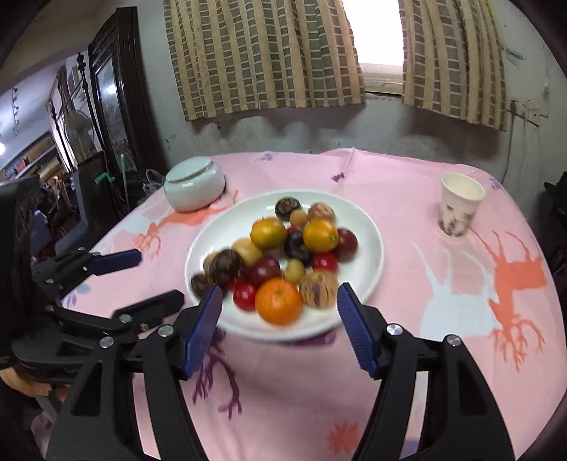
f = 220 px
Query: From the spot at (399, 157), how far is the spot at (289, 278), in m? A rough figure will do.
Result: 0.42 meters
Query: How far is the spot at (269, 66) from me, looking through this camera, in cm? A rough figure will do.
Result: 69 centimeters
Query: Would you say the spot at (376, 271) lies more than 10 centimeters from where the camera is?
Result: yep
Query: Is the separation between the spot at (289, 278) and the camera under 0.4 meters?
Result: yep
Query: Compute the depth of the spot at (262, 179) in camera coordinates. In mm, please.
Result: 459 millimeters
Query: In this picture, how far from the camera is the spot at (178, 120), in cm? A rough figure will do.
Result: 114 centimeters
